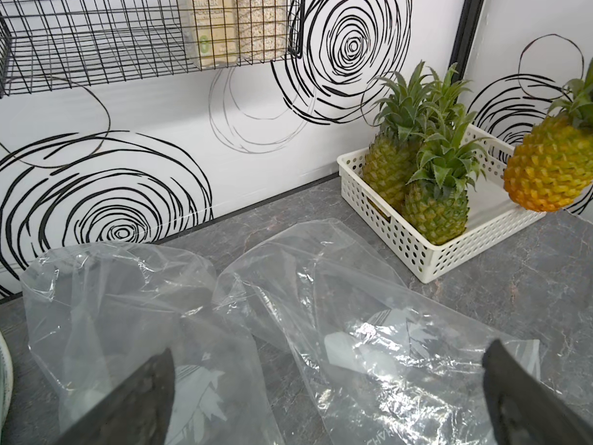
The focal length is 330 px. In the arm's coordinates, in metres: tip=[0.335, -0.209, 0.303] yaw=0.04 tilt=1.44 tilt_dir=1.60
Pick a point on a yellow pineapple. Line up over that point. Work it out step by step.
Yellow pineapple: at (553, 164)
Where the gripper would land: below the image
Offset right in the image ≈ 0.302 m
Offset up in the image ≈ 0.309 m
Image right, in the arm's axes = (cos(yaw), sin(yaw)) = (cos(0.04), sin(0.04)) = (0.999, 0.040)
Image up, in the arm's axes = (-sin(yaw), cos(yaw)) = (-0.040, 0.999)
Move = offset right * image right + offset up * image up = 0.302 * (0.999, 0.040) + 0.309 * (-0.040, 0.999) = (0.289, 0.321) m
Target = tip + move = (0.335, -0.209) + (0.289, 0.321) = (0.624, 0.112) m
Distance to move = sqrt(0.289^2 + 0.321^2) = 0.432 m
Lined up to begin with (within 0.02 m)? 0.432 >= 0.02, so no
